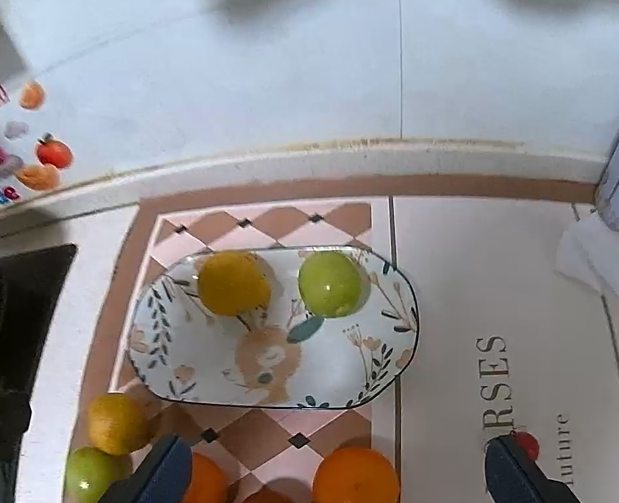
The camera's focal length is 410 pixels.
What's the range from the camera to the point at column 617, row 87?
328 mm.
What's the range from the camera to the point at column 240, row 129?
457 mm.
What's the range from the camera to the point at column 392, row 166?
471 mm.
